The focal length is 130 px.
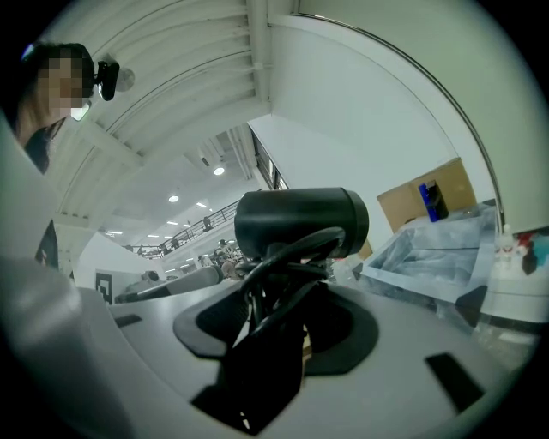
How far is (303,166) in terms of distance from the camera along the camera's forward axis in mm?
1633

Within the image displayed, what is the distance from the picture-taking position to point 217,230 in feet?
19.088

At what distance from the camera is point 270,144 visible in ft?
7.623

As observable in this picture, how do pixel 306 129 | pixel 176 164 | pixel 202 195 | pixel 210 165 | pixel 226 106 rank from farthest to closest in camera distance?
pixel 202 195 → pixel 210 165 → pixel 176 164 → pixel 226 106 → pixel 306 129

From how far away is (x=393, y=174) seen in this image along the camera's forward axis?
0.588 metres

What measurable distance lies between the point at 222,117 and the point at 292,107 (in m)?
0.904

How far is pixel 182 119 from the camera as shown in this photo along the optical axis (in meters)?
1.158

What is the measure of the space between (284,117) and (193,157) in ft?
14.903

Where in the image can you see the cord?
(287,256)

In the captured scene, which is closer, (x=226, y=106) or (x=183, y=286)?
(x=183, y=286)

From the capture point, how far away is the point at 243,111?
4.566 ft

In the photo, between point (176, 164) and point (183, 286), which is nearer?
point (183, 286)

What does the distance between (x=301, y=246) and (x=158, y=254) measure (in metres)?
7.585

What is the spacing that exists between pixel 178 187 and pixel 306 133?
18.659 feet

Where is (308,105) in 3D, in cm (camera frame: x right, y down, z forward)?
(29.4, -99.6, 91.0)

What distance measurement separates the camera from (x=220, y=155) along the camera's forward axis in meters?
4.879

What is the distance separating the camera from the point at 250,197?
12.1 centimetres

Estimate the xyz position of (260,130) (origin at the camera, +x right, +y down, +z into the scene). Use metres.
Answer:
(-0.307, -1.836, 2.416)
